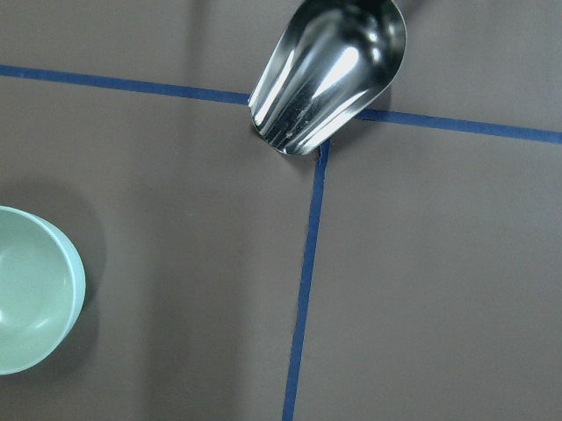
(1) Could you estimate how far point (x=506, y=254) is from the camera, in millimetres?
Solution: 363 millimetres or so.
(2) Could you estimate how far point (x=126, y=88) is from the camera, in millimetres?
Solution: 374 millimetres or so.
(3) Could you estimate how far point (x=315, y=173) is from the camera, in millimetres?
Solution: 369 millimetres or so.
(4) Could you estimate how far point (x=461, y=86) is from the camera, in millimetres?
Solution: 363 millimetres or so.
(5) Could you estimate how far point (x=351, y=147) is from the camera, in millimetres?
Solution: 367 millimetres or so.
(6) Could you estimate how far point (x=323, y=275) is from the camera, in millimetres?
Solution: 369 millimetres or so.
